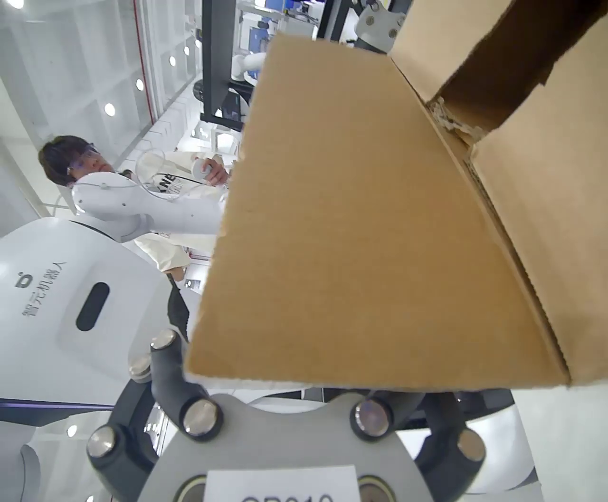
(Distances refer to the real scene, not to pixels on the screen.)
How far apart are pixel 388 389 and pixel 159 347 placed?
0.07 meters

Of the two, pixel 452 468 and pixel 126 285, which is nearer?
pixel 452 468

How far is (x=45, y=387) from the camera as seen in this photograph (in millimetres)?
248

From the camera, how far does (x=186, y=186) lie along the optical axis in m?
0.89

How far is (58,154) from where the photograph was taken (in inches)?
27.10

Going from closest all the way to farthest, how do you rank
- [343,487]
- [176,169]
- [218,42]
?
[343,487] < [218,42] < [176,169]

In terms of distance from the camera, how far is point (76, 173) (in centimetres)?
73.8

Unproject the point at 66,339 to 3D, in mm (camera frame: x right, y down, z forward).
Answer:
(-283, 100, 270)

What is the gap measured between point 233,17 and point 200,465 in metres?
1.11

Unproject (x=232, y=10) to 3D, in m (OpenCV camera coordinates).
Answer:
(-0.215, -0.801, 0.680)

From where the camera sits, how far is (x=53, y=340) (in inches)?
10.20

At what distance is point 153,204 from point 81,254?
21.3 cm

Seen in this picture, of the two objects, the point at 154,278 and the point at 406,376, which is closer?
the point at 406,376

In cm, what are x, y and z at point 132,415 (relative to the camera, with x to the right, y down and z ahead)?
(-5.1, 4.9, 7.0)

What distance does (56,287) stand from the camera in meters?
0.27

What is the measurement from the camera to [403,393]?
69 mm

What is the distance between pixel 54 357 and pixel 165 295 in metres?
0.30

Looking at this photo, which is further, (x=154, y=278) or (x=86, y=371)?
(x=154, y=278)

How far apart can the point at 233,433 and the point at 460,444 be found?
2.51 inches

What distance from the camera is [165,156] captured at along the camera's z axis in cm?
91.3

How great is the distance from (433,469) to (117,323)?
39.1cm

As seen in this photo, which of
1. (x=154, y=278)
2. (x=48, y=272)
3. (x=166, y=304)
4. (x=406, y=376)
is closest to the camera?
(x=406, y=376)

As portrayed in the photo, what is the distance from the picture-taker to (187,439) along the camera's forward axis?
55 mm
